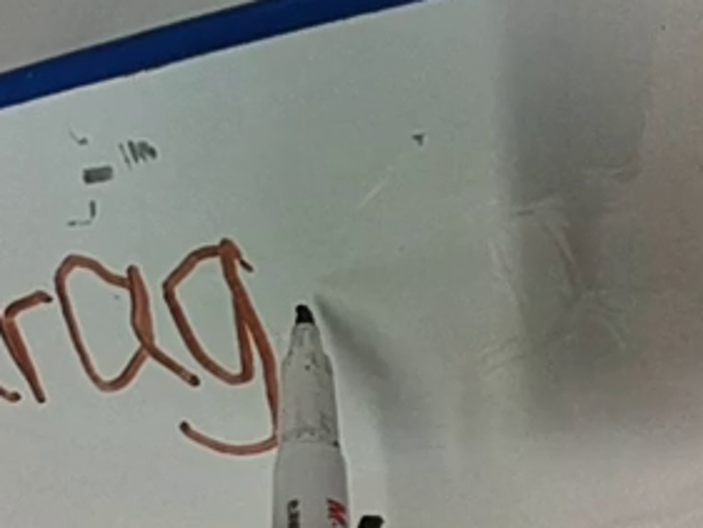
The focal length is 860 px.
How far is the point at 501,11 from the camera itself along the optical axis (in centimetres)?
11.9

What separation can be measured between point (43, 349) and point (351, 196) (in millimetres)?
77

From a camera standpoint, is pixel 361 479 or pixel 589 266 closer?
pixel 589 266

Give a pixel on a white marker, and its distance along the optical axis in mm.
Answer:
[306, 471], 106 mm

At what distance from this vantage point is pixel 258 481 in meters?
0.18

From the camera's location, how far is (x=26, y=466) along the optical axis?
19.4cm

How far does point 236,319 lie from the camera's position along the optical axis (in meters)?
0.16

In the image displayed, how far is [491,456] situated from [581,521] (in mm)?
27

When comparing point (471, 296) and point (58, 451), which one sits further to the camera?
point (58, 451)

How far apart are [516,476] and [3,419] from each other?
0.11 meters

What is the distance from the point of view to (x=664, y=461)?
0.524 feet

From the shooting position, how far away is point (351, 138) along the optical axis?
0.440 feet

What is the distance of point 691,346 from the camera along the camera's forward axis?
146 mm

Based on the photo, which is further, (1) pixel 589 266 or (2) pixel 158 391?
(2) pixel 158 391

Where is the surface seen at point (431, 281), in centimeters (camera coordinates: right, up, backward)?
(1.4, -0.3, -14.6)

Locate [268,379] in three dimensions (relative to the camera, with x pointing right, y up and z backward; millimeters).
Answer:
(-16, -22, -164)

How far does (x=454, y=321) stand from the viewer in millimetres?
150

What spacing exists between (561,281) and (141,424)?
9.2cm
